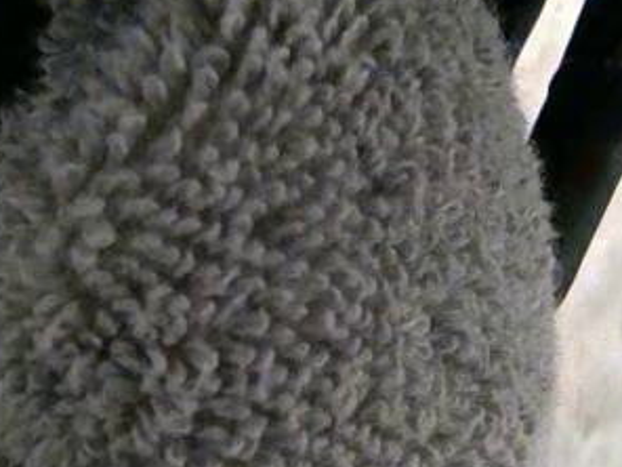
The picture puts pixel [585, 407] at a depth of 53 cm.
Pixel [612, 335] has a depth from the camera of 55 cm.
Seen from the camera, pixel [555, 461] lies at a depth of 51 cm.
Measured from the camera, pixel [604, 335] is 55 cm away.
